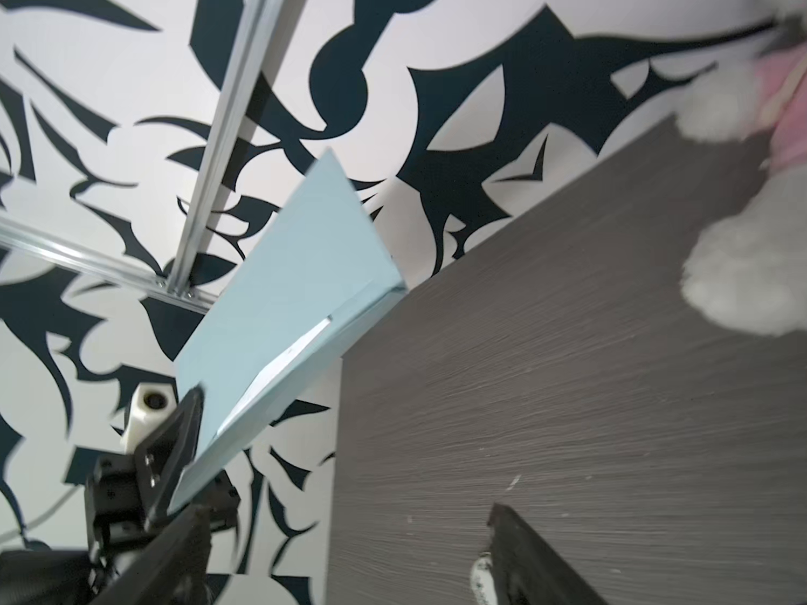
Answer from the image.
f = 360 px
Prompt: How far is the white plush toy beyond where the jaws currently end, along the gripper axis? [centimetres] Just the number.
Response: 11.8

Prompt: Which side of the fingers is the white plush toy on, and how far over? [centimetres]
Response: right by 22.0

Prompt: In the wrist cam view, is the white plush toy up or down from where the gripper points, and by how much? [centimetres]
Response: up by 2.7

